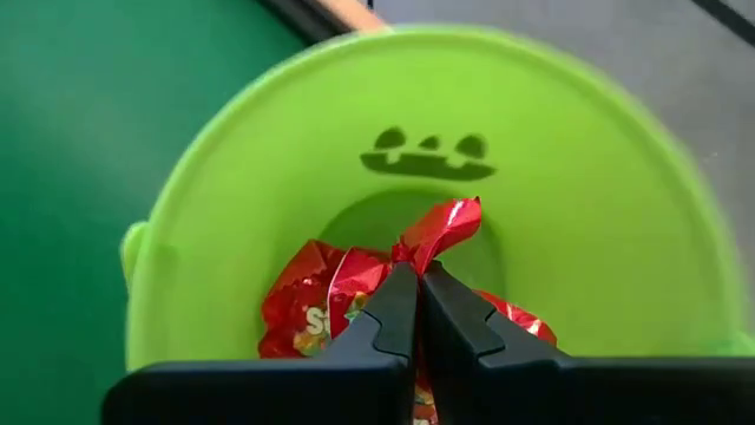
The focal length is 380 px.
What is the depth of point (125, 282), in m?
0.20
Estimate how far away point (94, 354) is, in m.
0.19
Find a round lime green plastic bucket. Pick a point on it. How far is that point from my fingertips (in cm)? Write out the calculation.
Where the fingertips would meet: pixel (422, 279), depth ≈ 10.9 cm
Round lime green plastic bucket: pixel (407, 118), depth ≈ 13.6 cm
Forward = object depth - fingertip depth = 13.6 - 10.9 = 2.7 cm
Right of the fingertips ≈ -0.2 cm
Down from the fingertips ≈ -5.2 cm
Distance = sqrt(forward^2 + right^2 + down^2) = sqrt(2.7^2 + (-0.2)^2 + (-5.2)^2) = 5.9 cm
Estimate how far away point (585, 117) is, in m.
0.11
